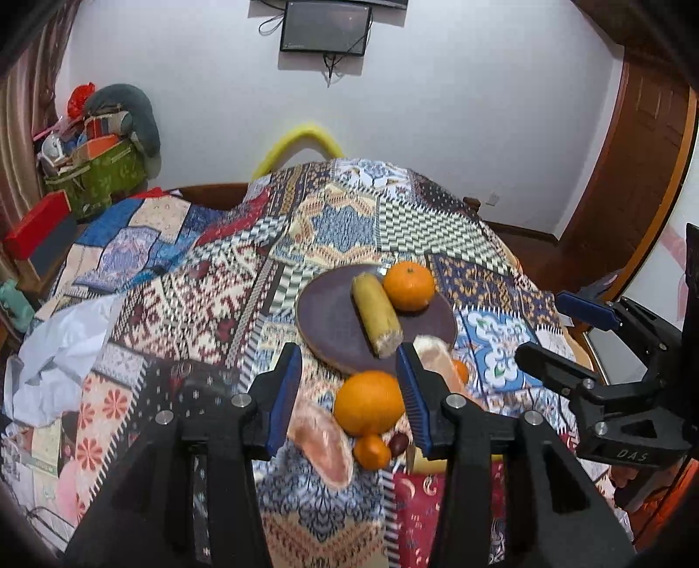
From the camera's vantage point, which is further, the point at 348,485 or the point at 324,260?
the point at 324,260

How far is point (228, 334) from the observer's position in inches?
10.35

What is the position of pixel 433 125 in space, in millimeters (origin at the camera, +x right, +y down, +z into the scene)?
(460, -866, 1257)

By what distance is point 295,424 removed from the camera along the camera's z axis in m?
0.202

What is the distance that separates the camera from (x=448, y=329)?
306mm

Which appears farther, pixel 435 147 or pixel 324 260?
pixel 435 147

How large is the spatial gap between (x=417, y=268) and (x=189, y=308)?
28.8cm

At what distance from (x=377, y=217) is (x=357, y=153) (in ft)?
3.306

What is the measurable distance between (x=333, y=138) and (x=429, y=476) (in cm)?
144.7

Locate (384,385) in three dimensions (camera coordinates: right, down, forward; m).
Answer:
(0.027, 0.084, 0.205)

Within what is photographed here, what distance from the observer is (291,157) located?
1325mm

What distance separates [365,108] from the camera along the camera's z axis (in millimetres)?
1174

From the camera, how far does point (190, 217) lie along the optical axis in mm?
750

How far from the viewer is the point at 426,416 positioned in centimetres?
7.1

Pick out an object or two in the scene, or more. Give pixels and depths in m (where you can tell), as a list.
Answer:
- orange (410,286): 0.316 m
- dark purple plate (332,319): 0.309 m
- crumpled white sheet (57,349)
- red date (399,443): 0.206 m

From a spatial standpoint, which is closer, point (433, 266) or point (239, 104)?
point (433, 266)

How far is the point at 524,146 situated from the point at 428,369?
1.815 metres

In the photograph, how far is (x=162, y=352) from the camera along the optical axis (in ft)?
0.816
